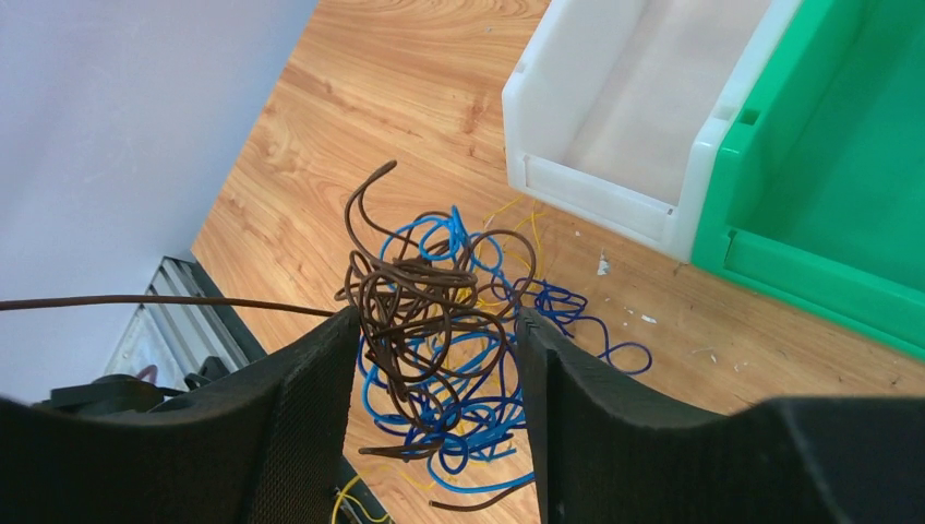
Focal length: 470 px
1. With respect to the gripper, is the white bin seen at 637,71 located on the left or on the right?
Right
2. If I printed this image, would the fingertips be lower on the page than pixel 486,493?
No
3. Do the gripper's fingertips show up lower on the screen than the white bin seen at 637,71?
Yes
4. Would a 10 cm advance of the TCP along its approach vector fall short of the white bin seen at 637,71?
Yes
